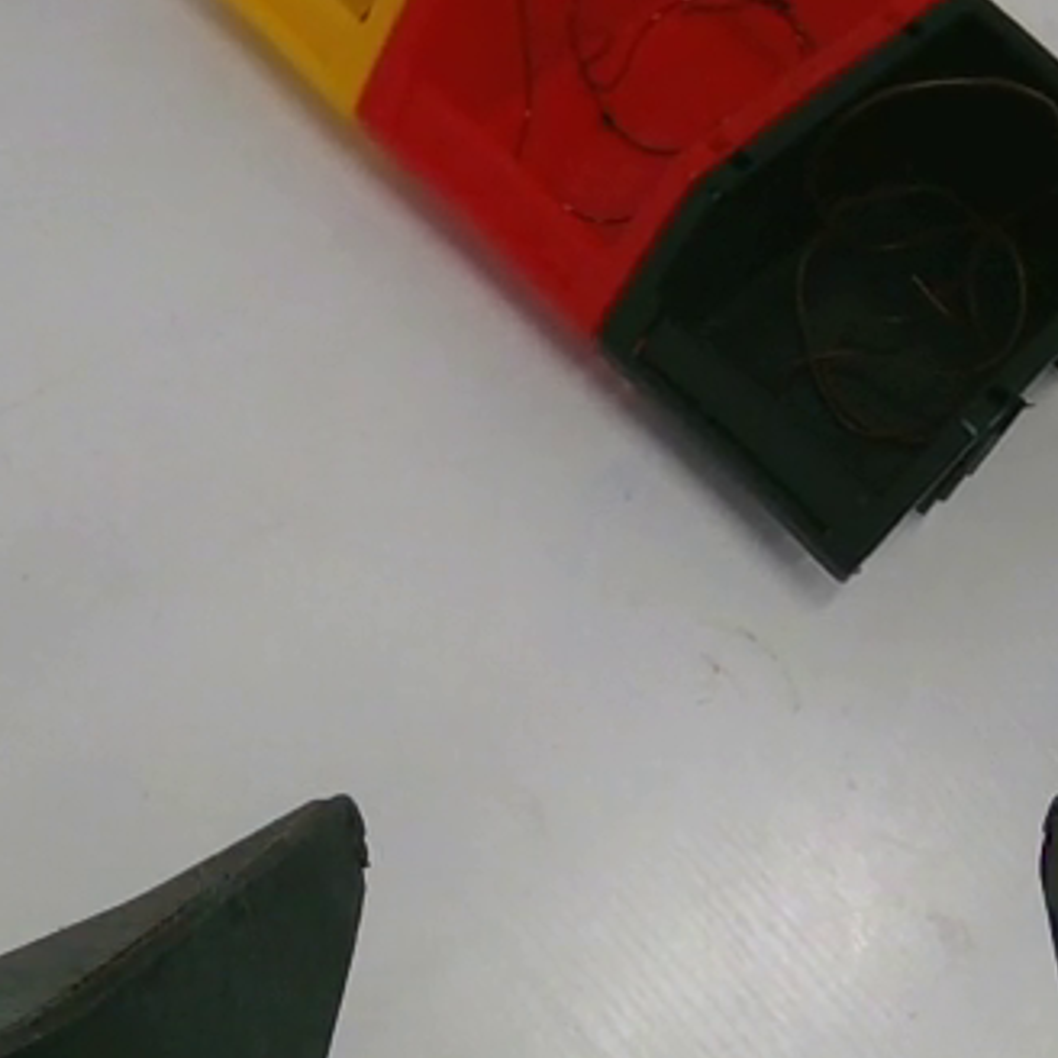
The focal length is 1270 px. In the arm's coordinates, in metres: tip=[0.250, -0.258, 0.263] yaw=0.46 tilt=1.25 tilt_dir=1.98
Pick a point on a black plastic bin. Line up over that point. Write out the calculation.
Black plastic bin: pixel (953, 224)
Spot straight below the gripper: (580, 1024)
Error right in the picture ≈ 0.134 m
Error up in the picture ≈ 0.306 m
Picture right, in the arm's axes = (cos(yaw), sin(yaw)) = (cos(0.46), sin(0.46)) = (0.896, 0.444)
Picture up, in the arm's axes = (-sin(yaw), cos(yaw)) = (-0.444, 0.896)
Move = error right · picture right + error up · picture up = 0.134 · (0.896, 0.444) + 0.306 · (-0.444, 0.896) = (-0.016, 0.334) m
Goal = tip + move = (0.250, -0.258) + (-0.016, 0.334) = (0.234, 0.076) m
Length of the move = √((-0.016)² + 0.334²) = 0.334 m
Lined up before moving (within 0.02 m)? 0.334 ≥ 0.02, so no
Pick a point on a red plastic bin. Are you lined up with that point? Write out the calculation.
Red plastic bin: pixel (595, 40)
Spot straight below the gripper: (580, 1024)
Error right in the picture ≈ -0.010 m
Error up in the picture ≈ 0.365 m
Picture right, in the arm's axes = (cos(yaw), sin(yaw)) = (cos(0.46), sin(0.46)) = (0.896, 0.444)
Picture up, in the arm's axes = (-sin(yaw), cos(yaw)) = (-0.444, 0.896)
Move = error right · picture right + error up · picture up = -0.010 · (0.896, 0.444) + 0.365 · (-0.444, 0.896) = (-0.171, 0.323) m
Goal = tip + move = (0.250, -0.258) + (-0.171, 0.323) = (0.079, 0.065) m
Length of the move = √((-0.171)² + 0.323²) = 0.365 m
Lined up (within 0.02 m)? 0.365 ≥ 0.02, so no
